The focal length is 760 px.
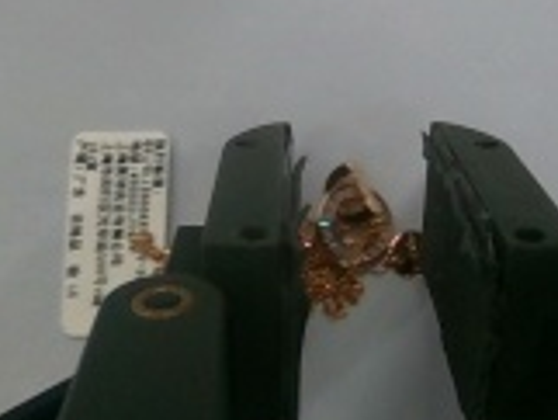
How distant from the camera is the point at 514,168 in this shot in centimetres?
8.8

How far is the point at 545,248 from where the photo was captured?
72mm

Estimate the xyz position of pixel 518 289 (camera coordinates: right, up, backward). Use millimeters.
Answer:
(24, -8, -74)

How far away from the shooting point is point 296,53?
11.9 cm

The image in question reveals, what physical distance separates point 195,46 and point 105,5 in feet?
0.05

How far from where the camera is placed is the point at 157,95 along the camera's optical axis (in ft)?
0.39

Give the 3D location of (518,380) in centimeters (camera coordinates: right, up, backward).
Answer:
(2.5, -1.8, -7.7)

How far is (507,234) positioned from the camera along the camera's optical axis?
0.07m

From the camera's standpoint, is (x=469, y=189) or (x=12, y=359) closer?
(x=469, y=189)

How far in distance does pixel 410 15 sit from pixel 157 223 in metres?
0.05

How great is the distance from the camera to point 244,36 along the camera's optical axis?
0.12 meters

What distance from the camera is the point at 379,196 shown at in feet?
0.38

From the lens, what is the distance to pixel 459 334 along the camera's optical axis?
0.09 m

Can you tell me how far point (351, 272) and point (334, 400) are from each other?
19 millimetres

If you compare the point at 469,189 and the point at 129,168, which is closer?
the point at 469,189

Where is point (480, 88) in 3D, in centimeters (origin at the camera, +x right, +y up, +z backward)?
(3.2, 1.9, -11.8)

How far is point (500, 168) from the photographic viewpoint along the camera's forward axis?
8.8 centimetres

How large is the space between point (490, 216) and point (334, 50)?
5.0 cm

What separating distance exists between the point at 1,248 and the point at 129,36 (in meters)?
0.04
